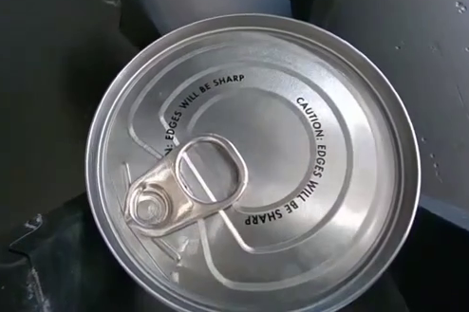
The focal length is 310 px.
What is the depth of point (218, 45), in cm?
9.3
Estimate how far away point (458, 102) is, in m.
0.120
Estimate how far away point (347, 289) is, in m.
0.075
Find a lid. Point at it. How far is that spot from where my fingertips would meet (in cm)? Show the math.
Where the fingertips would meet: at (251, 192), depth ~ 10.9 cm
Lid: at (249, 81), depth ~ 9.1 cm
Forward = object depth - fingertip depth = 9.1 - 10.9 = -1.8 cm
Right of the fingertips ~ -0.2 cm
Down from the fingertips ~ -3.6 cm
Total distance = sqrt(forward**2 + right**2 + down**2) = sqrt((-1.8)**2 + (-0.2)**2 + (-3.6)**2) = 4.0 cm
